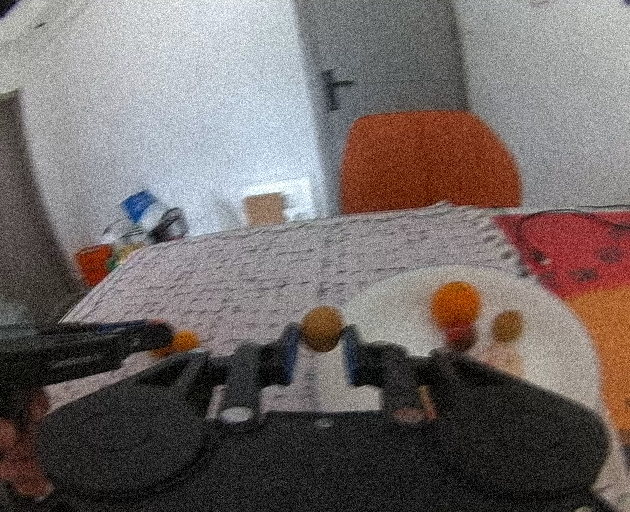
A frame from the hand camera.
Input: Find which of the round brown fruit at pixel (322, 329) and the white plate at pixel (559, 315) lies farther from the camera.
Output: the white plate
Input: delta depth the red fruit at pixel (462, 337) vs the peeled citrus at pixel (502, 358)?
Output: Around 26 mm, I think.
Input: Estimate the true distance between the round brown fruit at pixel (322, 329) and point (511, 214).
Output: It's about 447 mm.
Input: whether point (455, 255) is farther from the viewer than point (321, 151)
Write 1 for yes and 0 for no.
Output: 0
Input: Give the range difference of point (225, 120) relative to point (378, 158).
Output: Point (225, 120) sits 872 mm further back.
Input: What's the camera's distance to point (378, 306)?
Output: Its depth is about 240 mm.
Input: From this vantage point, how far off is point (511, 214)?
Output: Around 422 mm.
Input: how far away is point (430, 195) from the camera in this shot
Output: That's 712 mm.
